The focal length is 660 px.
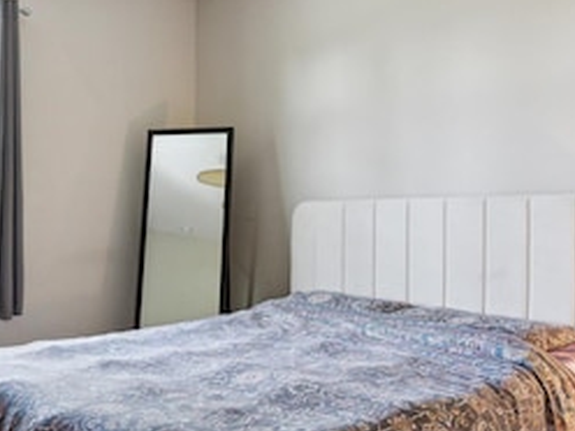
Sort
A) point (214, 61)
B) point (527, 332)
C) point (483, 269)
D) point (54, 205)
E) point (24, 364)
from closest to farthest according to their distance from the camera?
1. point (24, 364)
2. point (527, 332)
3. point (483, 269)
4. point (54, 205)
5. point (214, 61)

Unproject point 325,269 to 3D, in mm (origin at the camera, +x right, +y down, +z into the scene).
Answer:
(183, 294, 3601)

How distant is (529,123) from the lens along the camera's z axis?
3118mm

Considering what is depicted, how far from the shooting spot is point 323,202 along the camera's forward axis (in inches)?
144

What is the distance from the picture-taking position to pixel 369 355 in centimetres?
243

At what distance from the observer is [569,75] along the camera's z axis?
302cm

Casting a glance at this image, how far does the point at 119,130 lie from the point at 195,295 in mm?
1163

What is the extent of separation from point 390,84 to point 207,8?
1.64 metres

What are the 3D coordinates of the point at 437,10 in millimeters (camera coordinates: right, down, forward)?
(716, -1021, 3411)

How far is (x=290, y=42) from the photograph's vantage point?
401cm

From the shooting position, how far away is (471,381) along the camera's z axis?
210 centimetres

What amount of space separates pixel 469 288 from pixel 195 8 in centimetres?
277

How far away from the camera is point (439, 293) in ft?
10.4

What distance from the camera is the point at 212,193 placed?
3.95 metres

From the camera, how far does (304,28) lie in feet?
12.9

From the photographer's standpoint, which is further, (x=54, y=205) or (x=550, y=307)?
(x=54, y=205)

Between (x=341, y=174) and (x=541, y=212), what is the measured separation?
1.16m

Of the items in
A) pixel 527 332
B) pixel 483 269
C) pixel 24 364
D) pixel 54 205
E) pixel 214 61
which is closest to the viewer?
pixel 24 364

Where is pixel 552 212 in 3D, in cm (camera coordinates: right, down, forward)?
(106, -1, 288)

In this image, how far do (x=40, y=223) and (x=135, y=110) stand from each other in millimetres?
1010

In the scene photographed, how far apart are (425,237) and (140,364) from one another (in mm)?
1613

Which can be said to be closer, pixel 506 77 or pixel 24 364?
pixel 24 364

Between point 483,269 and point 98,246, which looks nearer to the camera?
point 483,269
